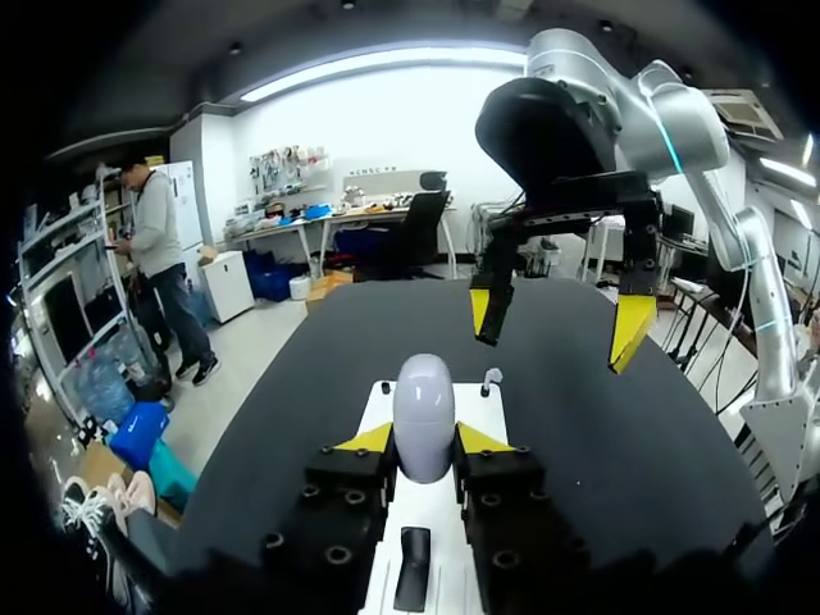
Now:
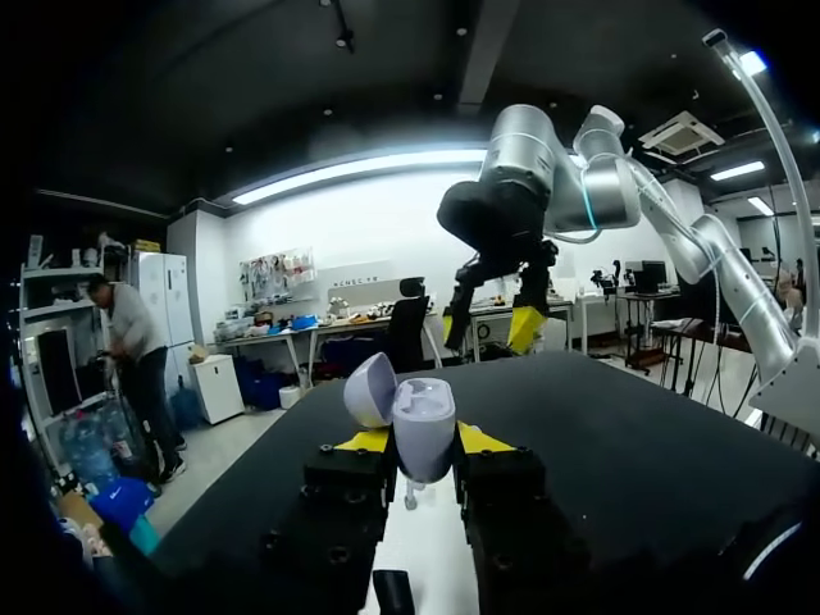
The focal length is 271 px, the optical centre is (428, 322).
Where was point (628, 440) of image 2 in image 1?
[628, 412]
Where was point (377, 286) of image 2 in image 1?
[395, 176]
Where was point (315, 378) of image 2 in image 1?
[326, 267]
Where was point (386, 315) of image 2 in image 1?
[403, 206]
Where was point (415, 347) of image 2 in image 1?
[431, 241]
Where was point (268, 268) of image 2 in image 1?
[280, 159]
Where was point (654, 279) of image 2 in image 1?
[679, 226]
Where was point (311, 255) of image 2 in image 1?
[326, 147]
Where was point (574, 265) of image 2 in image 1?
hidden
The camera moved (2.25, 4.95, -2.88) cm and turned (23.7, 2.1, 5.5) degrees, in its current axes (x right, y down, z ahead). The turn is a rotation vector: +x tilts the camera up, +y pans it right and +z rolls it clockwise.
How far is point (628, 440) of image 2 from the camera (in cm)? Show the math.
In image 1: (628, 412)
Lens distortion: too large to triangulate
Depth ~ 24.3 cm
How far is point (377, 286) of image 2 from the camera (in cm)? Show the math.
In image 1: (395, 176)
Lens distortion: too large to triangulate
Depth ~ 302.5 cm
